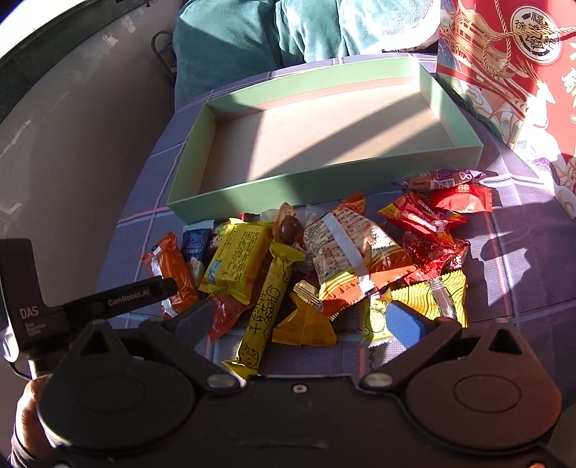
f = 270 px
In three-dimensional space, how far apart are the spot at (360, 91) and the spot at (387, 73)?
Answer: 5.8 centimeters
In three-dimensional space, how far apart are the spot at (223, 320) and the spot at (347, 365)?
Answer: 12.0 centimeters
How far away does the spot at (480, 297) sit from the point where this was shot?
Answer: 19.3 centimeters
